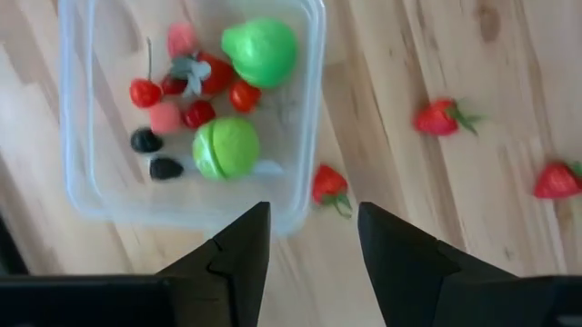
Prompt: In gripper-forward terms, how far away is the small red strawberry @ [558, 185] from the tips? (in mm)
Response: About 135mm.

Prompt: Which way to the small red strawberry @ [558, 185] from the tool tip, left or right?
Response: Right.

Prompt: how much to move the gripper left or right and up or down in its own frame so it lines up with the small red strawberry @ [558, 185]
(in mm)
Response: Right: 219mm; down: 46mm.

